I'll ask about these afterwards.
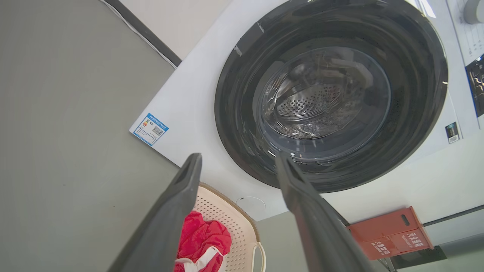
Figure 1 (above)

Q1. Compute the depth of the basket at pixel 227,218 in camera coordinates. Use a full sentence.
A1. The camera is separated from the basket at pixel 227,218 by 22.2 inches.

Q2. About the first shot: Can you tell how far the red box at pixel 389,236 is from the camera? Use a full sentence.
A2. The z-distance from the camera to the red box at pixel 389,236 is 38.7 inches.

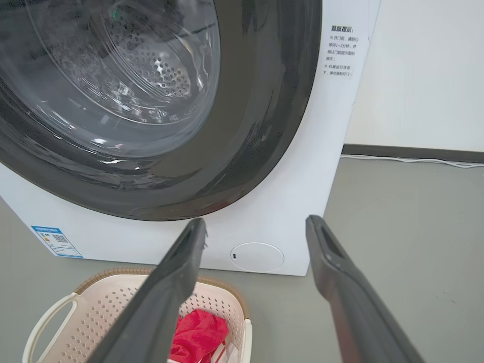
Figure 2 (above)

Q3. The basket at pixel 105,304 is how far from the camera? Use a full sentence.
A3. The distance between the camera and the basket at pixel 105,304 comes out to 17.1 inches.

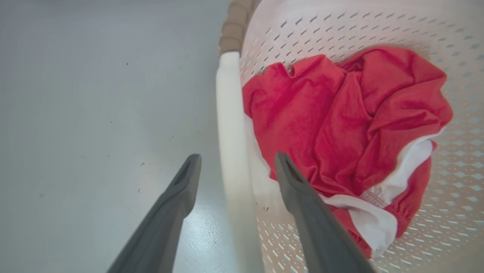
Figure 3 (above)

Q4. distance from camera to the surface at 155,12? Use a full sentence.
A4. Measured from the camera, the surface at 155,12 is 8.3 inches away.

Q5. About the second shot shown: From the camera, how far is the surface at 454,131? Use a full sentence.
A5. The camera is separated from the surface at 454,131 by 28.6 inches.

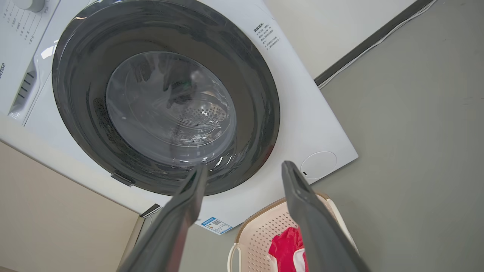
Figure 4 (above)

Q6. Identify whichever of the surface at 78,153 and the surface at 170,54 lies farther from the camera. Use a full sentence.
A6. Depth comparison of the surface at 78,153 and the surface at 170,54: the farther is the surface at 78,153.

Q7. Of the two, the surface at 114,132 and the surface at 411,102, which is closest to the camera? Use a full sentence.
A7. When the surface at 114,132 and the surface at 411,102 are compared by distance to the camera, the closer is the surface at 114,132.

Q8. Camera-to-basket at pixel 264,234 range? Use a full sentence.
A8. The z-distance from the camera to the basket at pixel 264,234 is 21.1 inches.

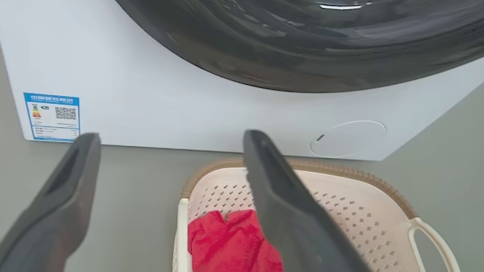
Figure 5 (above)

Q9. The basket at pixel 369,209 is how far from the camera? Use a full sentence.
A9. From the viewpoint of this photo, the basket at pixel 369,209 is 20.1 inches away.

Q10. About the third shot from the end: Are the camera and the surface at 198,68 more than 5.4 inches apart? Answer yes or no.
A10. yes

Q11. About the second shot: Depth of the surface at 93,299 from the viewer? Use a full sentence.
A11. The z-distance from the camera to the surface at 93,299 is 16.3 inches.

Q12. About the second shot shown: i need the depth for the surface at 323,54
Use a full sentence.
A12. Along the camera's viewing axis, the surface at 323,54 is 10.0 inches out.

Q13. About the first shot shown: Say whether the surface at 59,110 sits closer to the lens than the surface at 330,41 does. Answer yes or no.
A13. no

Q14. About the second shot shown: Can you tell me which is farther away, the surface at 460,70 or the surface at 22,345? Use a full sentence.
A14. Checking the surface at 460,70 against the surface at 22,345, the farther from the camera turns out to be the surface at 460,70.

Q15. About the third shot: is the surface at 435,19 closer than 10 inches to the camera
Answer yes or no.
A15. yes

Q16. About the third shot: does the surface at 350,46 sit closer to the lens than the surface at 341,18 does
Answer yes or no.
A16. no

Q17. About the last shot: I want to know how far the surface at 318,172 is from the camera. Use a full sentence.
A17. The range from the camera to the surface at 318,172 is 18.7 inches.

